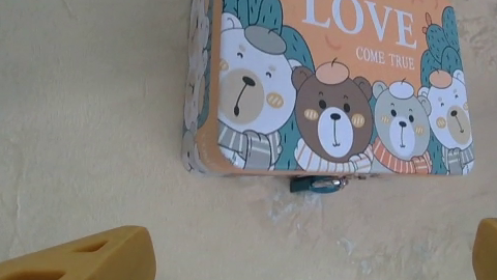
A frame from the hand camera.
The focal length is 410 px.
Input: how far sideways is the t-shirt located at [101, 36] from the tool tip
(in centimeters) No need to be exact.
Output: not found
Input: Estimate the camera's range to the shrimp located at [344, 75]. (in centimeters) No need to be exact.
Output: no shrimp visible
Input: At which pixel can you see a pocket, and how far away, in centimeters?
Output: not in view
